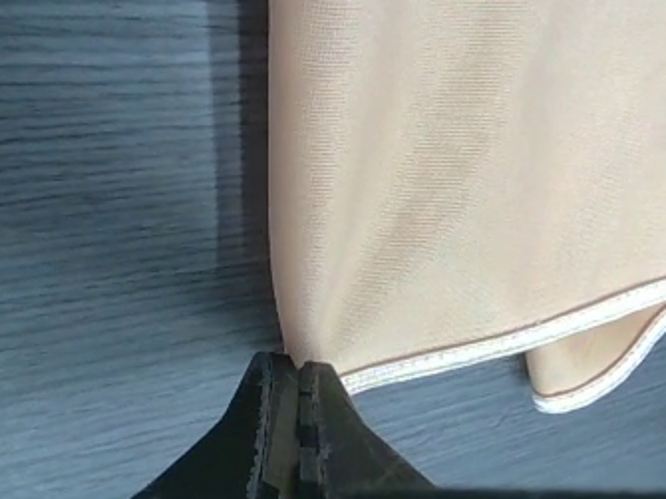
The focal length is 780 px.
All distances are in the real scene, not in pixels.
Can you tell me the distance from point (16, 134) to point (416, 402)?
122mm

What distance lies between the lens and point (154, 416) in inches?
6.15

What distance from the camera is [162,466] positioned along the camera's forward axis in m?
0.166

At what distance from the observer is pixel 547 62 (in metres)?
0.150

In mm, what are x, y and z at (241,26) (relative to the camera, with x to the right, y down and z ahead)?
(-14, -34, 120)

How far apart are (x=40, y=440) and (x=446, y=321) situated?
0.086 meters

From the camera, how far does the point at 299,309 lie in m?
0.145

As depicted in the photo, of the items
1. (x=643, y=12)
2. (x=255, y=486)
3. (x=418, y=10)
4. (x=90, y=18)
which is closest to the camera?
(x=255, y=486)

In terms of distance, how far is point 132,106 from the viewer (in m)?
0.118

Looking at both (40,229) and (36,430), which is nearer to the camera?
(40,229)

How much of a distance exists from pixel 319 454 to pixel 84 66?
6.4 cm

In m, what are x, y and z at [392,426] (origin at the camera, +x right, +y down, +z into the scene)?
(0.015, 0.045, 0.198)

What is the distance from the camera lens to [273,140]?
0.430 feet

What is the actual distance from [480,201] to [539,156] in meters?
0.016

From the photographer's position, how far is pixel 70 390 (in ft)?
0.467

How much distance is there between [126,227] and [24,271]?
18mm

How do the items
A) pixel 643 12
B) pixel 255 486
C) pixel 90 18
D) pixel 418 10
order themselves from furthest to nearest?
pixel 643 12 > pixel 418 10 > pixel 90 18 > pixel 255 486

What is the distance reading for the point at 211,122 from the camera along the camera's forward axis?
0.415ft

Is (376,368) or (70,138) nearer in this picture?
(70,138)

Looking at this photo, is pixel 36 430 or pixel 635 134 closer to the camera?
pixel 36 430

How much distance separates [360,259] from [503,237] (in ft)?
0.120

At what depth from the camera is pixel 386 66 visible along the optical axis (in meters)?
0.130

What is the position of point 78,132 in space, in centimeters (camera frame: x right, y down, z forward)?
(-3.8, -1.8, 11.7)
